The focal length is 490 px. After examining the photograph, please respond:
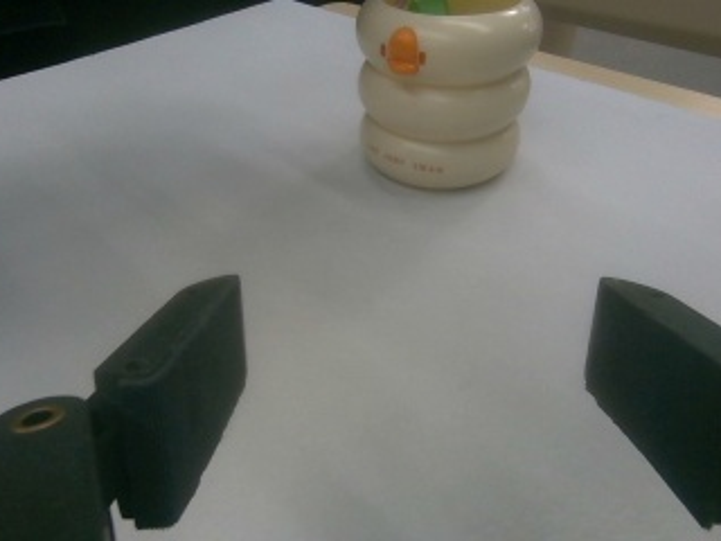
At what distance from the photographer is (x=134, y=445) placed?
67 millimetres

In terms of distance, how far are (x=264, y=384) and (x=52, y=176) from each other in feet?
0.752

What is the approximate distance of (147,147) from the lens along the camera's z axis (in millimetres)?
350

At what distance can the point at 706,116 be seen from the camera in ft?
1.211

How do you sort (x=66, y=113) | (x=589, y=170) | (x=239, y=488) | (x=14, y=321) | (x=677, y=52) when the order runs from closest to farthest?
(x=239, y=488) → (x=14, y=321) → (x=589, y=170) → (x=66, y=113) → (x=677, y=52)

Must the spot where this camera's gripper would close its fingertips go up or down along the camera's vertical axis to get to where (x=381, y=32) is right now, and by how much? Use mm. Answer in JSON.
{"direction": "up", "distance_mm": 130}

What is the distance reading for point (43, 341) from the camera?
0.225 m

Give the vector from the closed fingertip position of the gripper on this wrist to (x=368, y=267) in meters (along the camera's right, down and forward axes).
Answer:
(-0.007, -0.008, 0.143)

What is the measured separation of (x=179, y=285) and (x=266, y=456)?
10.7 centimetres

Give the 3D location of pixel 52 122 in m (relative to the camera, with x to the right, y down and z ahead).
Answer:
(-0.238, -0.114, 0.381)

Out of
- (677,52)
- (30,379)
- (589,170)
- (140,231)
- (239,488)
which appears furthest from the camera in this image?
(677,52)

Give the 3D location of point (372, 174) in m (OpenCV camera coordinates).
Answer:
(0.008, -0.062, 0.319)

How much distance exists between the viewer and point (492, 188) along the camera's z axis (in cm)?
30.4

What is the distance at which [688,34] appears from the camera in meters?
1.369

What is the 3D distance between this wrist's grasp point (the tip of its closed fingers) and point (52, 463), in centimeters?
7.5

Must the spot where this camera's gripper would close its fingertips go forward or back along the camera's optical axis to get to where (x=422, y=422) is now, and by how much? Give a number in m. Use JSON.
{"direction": "forward", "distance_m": 0.078}

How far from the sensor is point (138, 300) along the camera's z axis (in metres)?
0.242

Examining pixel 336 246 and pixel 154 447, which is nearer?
pixel 154 447

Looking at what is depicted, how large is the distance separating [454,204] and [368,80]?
3.47 inches

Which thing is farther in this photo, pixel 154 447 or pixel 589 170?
pixel 589 170

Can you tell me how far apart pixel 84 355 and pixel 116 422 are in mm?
178

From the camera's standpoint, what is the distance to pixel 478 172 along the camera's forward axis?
11.38 inches

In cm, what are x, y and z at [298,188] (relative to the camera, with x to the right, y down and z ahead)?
(-3.9, -5.2, 30.9)

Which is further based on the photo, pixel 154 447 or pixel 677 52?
pixel 677 52

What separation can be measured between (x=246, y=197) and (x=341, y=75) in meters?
0.193

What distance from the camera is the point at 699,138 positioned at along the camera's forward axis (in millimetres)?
345

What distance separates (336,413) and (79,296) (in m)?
0.146
